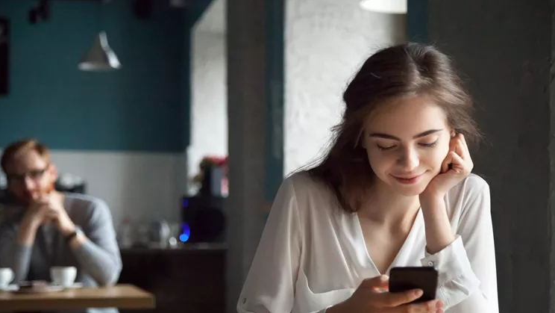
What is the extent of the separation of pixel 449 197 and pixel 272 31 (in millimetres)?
2386

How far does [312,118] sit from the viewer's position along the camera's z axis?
148 inches

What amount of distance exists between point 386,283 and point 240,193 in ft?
9.39

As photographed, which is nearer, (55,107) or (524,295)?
(524,295)

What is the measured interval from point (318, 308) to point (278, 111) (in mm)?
2186

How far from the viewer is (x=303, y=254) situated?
5.94ft

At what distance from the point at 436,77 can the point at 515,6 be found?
433 mm

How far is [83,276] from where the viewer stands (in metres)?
3.60

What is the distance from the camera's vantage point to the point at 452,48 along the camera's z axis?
223 cm

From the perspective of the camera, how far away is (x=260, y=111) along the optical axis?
13.9 feet

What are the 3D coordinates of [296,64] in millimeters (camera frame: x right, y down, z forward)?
(87, -420, 3754)

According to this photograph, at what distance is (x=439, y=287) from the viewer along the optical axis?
1.67m

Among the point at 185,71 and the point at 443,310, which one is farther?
the point at 185,71

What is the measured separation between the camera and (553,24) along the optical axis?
180 centimetres

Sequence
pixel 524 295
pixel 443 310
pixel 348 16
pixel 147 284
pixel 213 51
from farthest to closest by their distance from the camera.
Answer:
pixel 213 51 > pixel 147 284 > pixel 348 16 > pixel 524 295 > pixel 443 310

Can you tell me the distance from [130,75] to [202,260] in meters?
2.58

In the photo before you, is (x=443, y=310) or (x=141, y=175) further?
(x=141, y=175)

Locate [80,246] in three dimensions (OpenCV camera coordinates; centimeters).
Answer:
(-84, 38, 349)

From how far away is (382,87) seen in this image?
1.66 metres

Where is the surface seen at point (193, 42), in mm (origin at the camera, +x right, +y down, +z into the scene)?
(-773, -1045, 7563)

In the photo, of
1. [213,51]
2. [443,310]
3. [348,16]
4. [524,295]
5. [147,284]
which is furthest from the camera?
[213,51]

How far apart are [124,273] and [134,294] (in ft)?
10.2

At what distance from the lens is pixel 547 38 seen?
1918mm
